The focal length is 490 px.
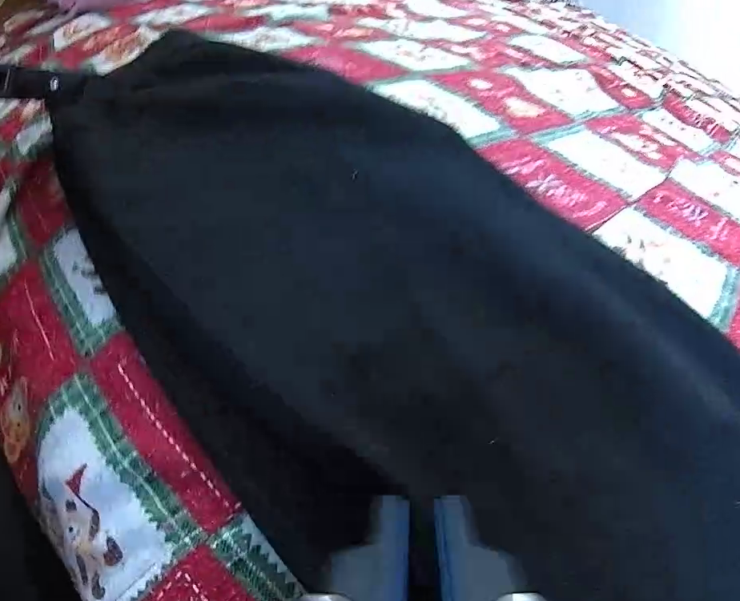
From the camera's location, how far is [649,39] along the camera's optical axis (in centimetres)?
184.9

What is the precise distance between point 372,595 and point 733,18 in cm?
253.1

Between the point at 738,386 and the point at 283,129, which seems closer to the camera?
the point at 738,386

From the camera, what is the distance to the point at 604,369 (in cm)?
14.0

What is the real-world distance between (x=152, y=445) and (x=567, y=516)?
0.425ft

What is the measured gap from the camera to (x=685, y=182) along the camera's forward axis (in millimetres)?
335

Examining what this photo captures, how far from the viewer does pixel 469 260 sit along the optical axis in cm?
17.1

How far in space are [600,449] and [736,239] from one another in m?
0.25

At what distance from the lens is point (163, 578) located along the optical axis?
0.401 feet

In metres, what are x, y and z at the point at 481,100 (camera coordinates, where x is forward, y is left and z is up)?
(0.339, -0.079, 0.151)

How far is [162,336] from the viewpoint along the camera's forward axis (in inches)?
6.51

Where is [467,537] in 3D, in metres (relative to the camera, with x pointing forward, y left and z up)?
(0.088, -0.019, -0.047)

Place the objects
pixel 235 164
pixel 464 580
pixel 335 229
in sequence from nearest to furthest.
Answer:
pixel 464 580, pixel 335 229, pixel 235 164

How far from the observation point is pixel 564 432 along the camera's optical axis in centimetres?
12.9

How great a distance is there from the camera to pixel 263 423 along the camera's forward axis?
13.9 centimetres

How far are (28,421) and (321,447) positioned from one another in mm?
140

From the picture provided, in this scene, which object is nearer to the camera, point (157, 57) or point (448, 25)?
point (157, 57)

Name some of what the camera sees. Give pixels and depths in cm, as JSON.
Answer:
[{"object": "pants", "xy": [408, 276], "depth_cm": 16.8}]
